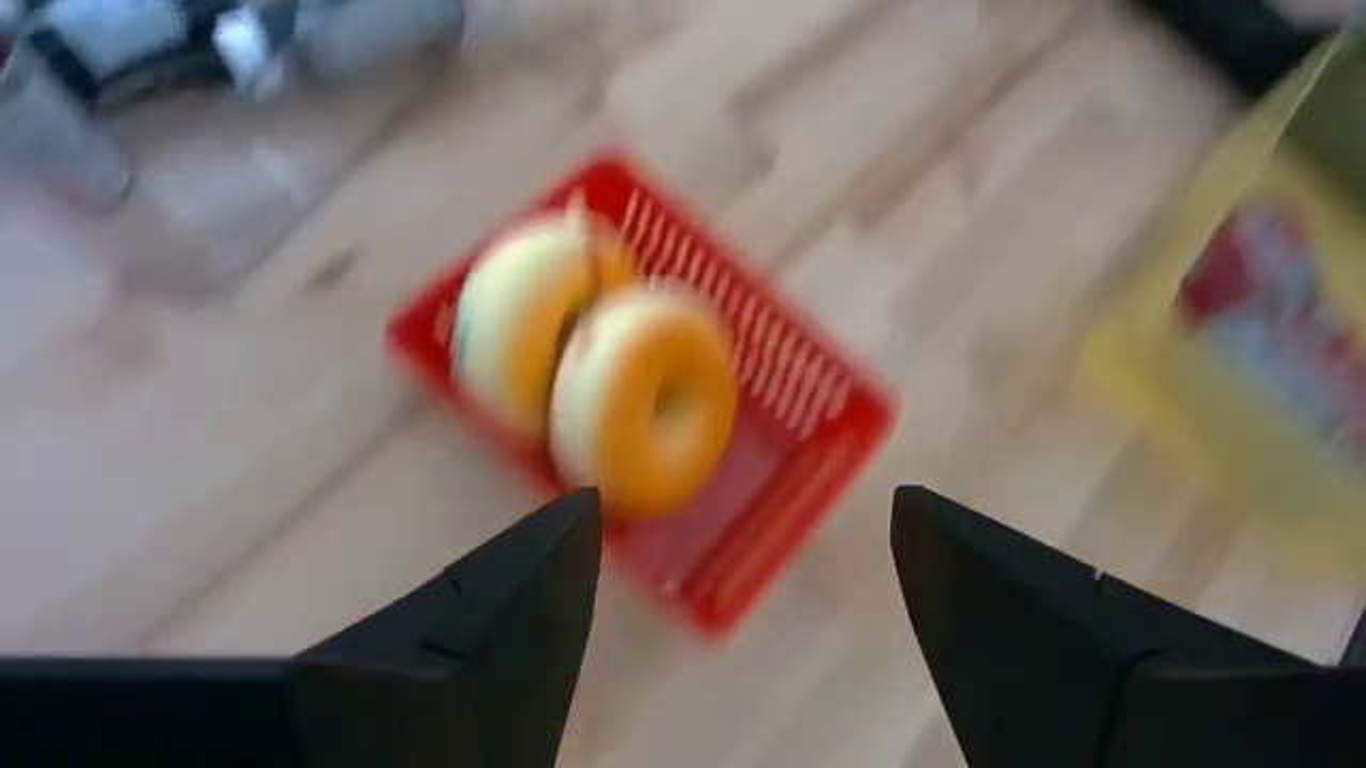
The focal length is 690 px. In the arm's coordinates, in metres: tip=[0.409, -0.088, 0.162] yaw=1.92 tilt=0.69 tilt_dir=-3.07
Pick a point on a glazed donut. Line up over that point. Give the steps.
Glazed donut: at (643, 402)
Going straight down, the gripper lands at: (620, 569)
Gap right in the image ≈ -0.001 m
Gap up in the image ≈ 0.049 m
Image right, in the arm's axes = (cos(yaw), sin(yaw)) = (cos(1.92), sin(1.92)) = (-0.342, 0.940)
Image up, in the arm's axes = (-sin(yaw), cos(yaw)) = (-0.940, -0.342)
Move = gap right × image right + gap up × image up = -0.001 × (-0.342, 0.940) + 0.049 × (-0.940, -0.342) = (-0.046, -0.018) m
New position = tip + move = (0.409, -0.088) + (-0.046, -0.018) = (0.363, -0.106) m
Distance to move = √((-0.046)² + (-0.018)²) = 0.049 m
Lined up before the move (within 0.02 m)? 0.049 ≥ 0.02, so no
